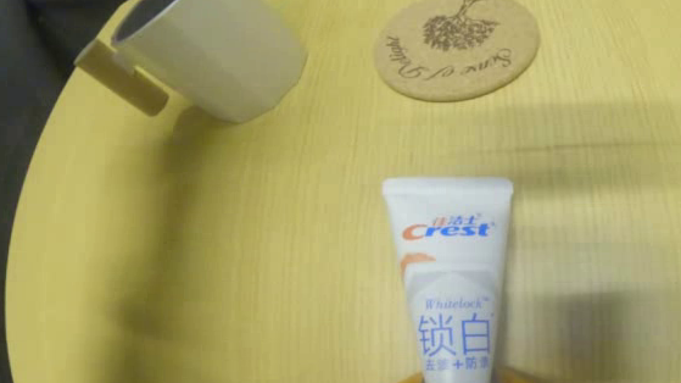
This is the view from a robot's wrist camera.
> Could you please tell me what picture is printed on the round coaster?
The coaster has a dark picture of a tree printed on it.
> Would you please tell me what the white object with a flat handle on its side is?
It is a white mug.
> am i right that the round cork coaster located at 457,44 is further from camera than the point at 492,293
Yes
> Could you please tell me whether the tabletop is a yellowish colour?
Yes, the tabletop is a yellowish colour.
